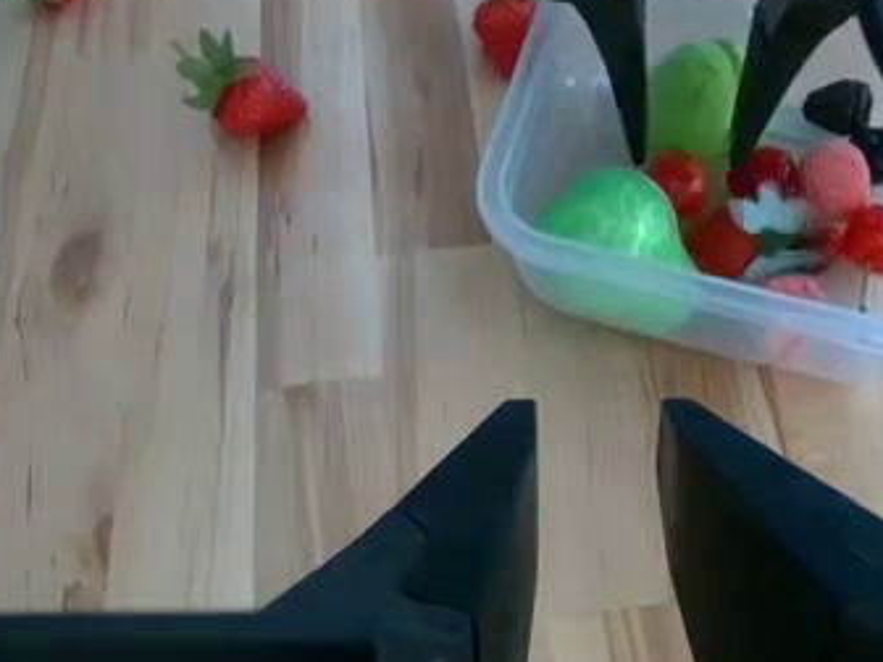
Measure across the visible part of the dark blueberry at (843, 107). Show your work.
Real size ~ 2.6 cm
Opposite edges: (802, 107), (871, 107)
Size in the image = 871 - 802 = 69 px
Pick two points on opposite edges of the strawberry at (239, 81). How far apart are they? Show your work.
Real size ~ 2.7 cm
Opposite edges: (213, 112), (258, 60)
Size in the image = sqrt((258 - 213)**2 + (112 - 60)**2) = 69 px
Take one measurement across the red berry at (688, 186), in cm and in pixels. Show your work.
Real size ~ 2.7 cm
Opposite edges: (665, 154), (706, 212)
Size in the image = sqrt((706 - 665)**2 + (212 - 154)**2) = 71 px
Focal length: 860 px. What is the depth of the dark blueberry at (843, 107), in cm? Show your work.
Depth = focal length * real size / size in the image = 860 * 2.6 / 69 = 32.4 cm
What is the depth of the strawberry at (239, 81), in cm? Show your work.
Depth = focal length * real size / size in the image = 860 * 2.7 / 69 = 33.7 cm
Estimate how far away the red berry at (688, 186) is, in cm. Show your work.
Depth = focal length * real size / size in the image = 860 * 2.7 / 71 = 32.7 cm
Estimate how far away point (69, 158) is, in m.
0.325
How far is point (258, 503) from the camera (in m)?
0.268
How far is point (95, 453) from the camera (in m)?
0.272
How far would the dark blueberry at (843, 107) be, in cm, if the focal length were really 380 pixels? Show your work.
Depth = focal length * real size / size in the image = 380 * 2.6 / 69 = 14.3 cm
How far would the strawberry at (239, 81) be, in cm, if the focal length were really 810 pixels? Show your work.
Depth = focal length * real size / size in the image = 810 * 2.7 / 69 = 31.7 cm
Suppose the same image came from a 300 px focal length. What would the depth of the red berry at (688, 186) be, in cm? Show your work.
Depth = focal length * real size / size in the image = 300 * 2.7 / 71 = 11.4 cm
